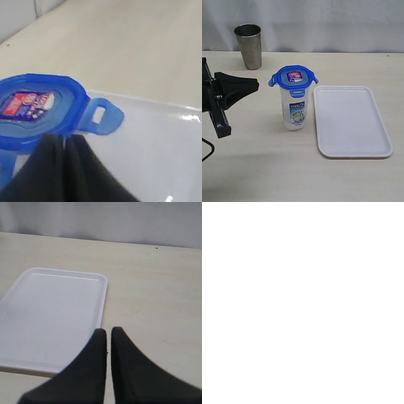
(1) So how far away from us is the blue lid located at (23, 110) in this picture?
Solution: 0.223m
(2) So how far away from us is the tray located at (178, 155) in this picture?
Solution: 0.417m
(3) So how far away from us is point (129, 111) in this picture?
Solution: 0.495m
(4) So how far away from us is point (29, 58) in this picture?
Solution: 0.669m
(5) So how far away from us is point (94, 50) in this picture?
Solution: 0.676m
